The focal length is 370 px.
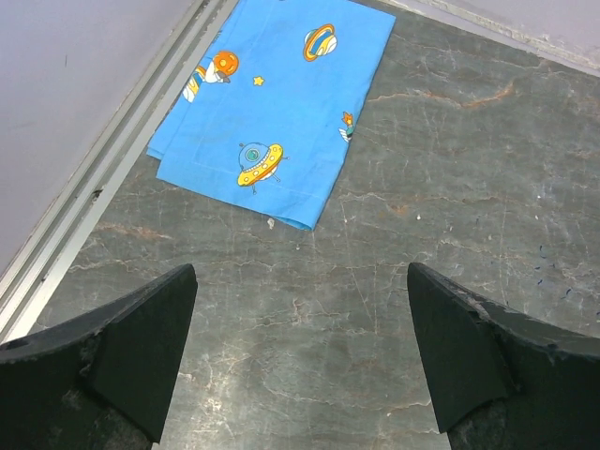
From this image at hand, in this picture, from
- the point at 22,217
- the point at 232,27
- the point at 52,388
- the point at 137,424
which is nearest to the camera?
the point at 52,388

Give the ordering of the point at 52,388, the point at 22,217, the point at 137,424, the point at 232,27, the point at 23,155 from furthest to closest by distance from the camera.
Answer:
the point at 232,27
the point at 22,217
the point at 23,155
the point at 137,424
the point at 52,388

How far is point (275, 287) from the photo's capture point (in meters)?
0.33

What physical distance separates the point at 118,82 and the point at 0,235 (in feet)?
0.64

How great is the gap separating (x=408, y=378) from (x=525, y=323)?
24.6 cm

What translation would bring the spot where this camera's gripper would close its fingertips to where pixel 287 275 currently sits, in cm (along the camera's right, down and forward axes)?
(-1.4, 2.7, 18.1)

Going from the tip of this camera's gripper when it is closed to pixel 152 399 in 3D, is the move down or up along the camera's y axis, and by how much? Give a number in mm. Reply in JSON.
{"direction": "down", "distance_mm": 32}

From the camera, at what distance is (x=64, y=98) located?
345 millimetres

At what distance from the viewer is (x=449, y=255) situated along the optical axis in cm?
34.6

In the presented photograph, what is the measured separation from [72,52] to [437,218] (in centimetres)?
37.9

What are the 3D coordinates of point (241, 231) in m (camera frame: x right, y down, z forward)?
(-0.060, 0.006, 0.341)

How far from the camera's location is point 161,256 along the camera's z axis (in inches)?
12.88

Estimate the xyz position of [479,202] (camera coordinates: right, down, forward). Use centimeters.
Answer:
(17.6, -2.2, 36.8)

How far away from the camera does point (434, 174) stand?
0.38 metres

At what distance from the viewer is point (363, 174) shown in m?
0.37

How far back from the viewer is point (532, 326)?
0.09m

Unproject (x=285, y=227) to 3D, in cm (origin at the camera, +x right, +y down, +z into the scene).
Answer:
(-1.9, 0.3, 34.5)

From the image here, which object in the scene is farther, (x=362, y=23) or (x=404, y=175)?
(x=362, y=23)

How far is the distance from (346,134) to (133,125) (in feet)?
0.74

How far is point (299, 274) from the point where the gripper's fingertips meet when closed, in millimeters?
183

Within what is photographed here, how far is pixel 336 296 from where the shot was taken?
0.33 m

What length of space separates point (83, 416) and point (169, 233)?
275 millimetres

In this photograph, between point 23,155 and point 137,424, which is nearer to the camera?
point 137,424

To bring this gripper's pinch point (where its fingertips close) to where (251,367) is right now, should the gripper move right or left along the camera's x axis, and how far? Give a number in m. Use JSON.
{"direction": "left", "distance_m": 0.042}

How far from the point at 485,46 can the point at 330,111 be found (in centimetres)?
22.5

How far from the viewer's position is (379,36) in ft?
1.36
